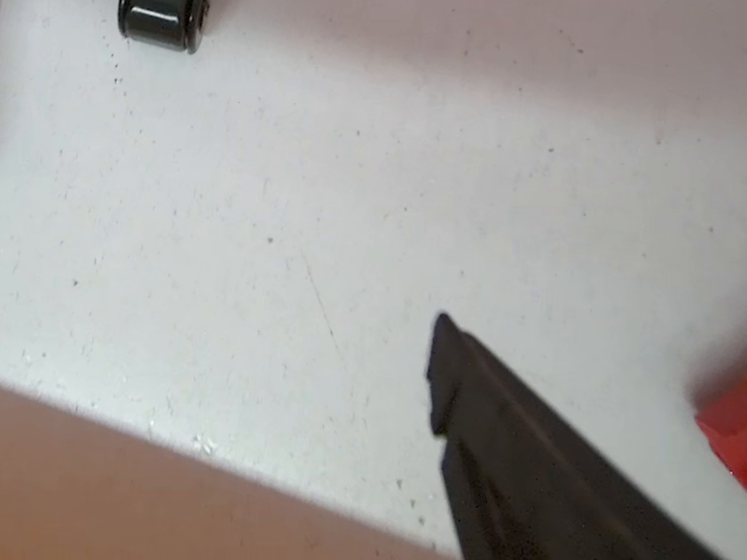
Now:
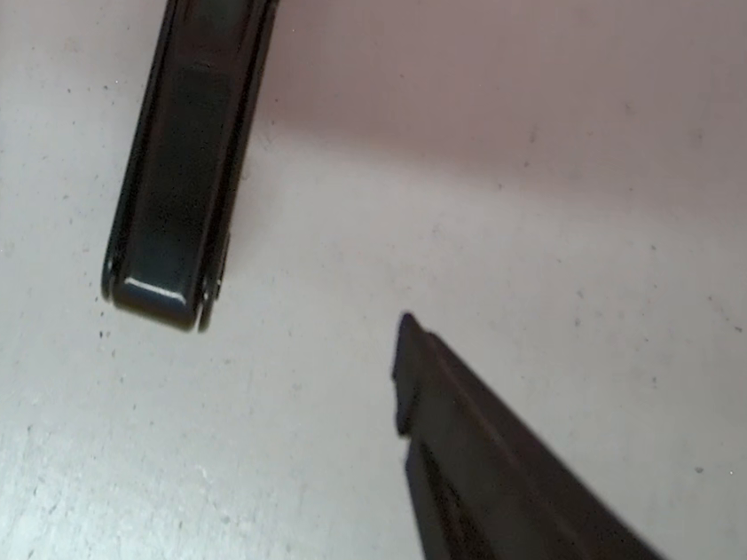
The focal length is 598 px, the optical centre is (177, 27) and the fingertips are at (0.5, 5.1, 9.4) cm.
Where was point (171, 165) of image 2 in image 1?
out of view
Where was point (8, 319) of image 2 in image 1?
[44, 73]
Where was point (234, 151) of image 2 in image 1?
out of view
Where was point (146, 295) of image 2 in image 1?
[150, 20]
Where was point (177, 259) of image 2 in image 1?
out of view
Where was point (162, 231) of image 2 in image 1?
out of view
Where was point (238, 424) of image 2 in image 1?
[218, 139]
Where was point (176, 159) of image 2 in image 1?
out of view
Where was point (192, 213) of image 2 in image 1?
out of view
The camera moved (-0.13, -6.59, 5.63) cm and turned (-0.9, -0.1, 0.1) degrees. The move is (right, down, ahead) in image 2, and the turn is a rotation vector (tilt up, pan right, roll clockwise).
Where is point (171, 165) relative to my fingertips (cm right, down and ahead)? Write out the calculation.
In image 1: out of view, so can't triangulate
Depth by eye ≈ 14.1 cm
Right of the camera ≈ -0.1 cm
Down from the camera ≈ 3.0 cm
From the fingertips = (right, down, depth) − fingertips = (-0.1, 3.0, 14.1) − (0.5, 5.1, 9.4) = (-0.6, -2.1, 4.7) cm
If I closed now, would that point be between the fingertips? no
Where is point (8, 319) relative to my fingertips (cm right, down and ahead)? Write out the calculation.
In image 1: (44, 73)
Lens distortion: small
With the camera's turn undone = (44, 73) rotated by (0.9, 0.1, -0.1) degrees = (45, 64)
Disparity in y = 64 − 319 = -255 px
Pixels from centre = 64 − 27 = 37 px
Depth = (focal length × move down − pixels from centre × move ahead) ÷ disparity = (598 × (-6.59) − 37 × 5.63) ÷ (-255) = (-3940.82 − 208.31) ÷ (-255) = -4149.13 ÷ (-255) = 16.3 cm
Right of the camera ≈ -4.6 cm
Down from the camera ≈ 7.4 cm
From the fingertips = (right, down, depth) − fingertips = (-4.6, 7.4, 16.3) − (0.5, 5.1, 9.4) = (-5.1, 2.3, 6.9) cm
If I closed now, would that point be between the fingertips? no
